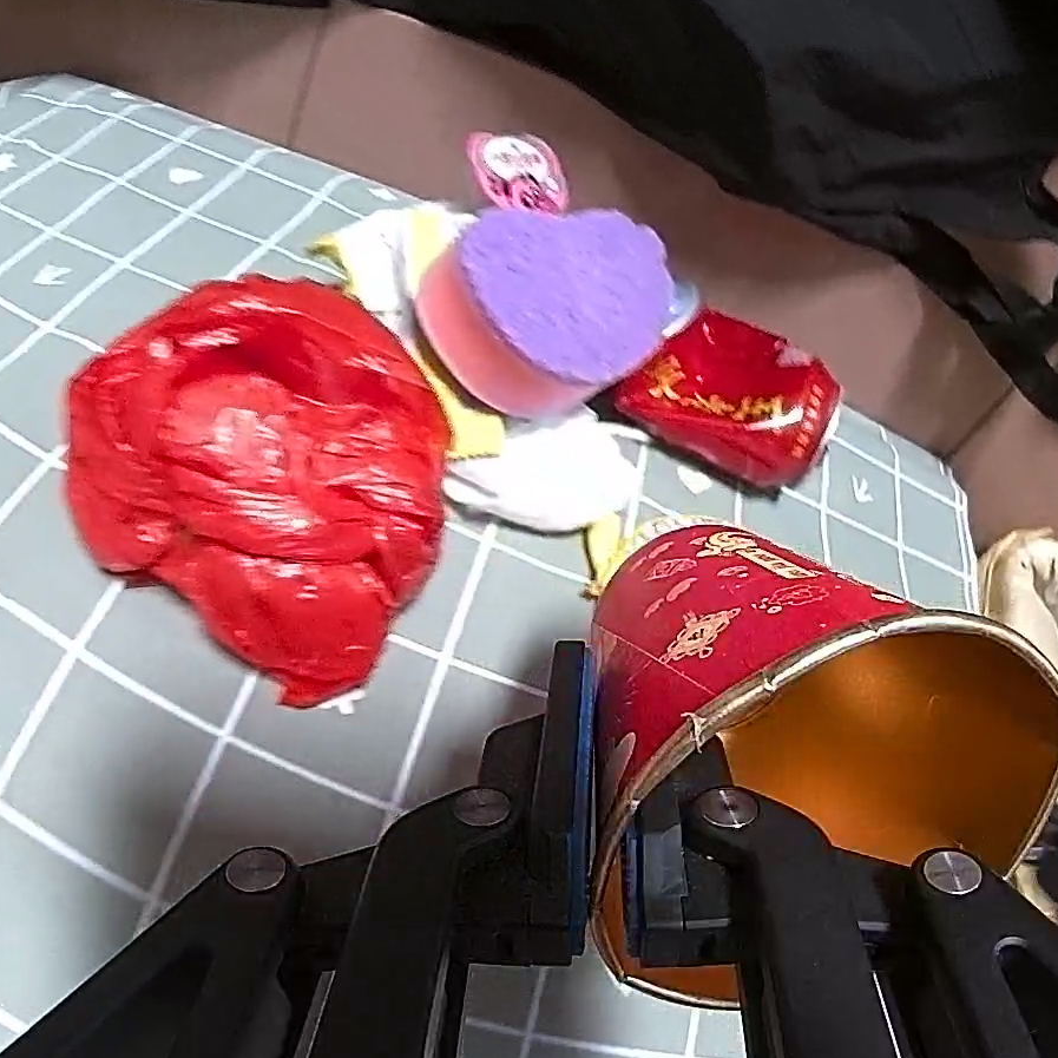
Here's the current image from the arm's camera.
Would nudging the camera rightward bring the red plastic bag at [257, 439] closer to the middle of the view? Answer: no
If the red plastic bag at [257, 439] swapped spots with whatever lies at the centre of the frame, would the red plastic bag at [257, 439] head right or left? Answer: right
